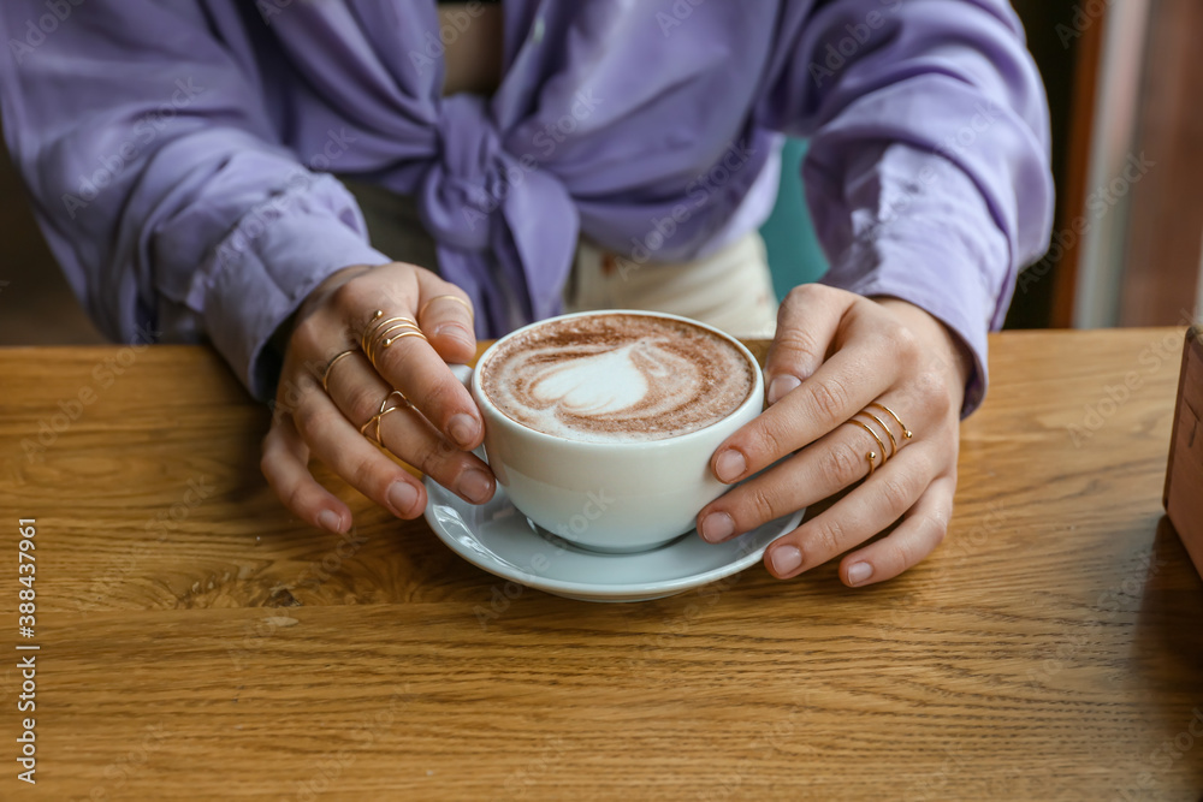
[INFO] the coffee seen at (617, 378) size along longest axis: 4.0 inches
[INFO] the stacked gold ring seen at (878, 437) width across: 0.9 inches
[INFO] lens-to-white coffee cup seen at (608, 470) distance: 19.2 inches
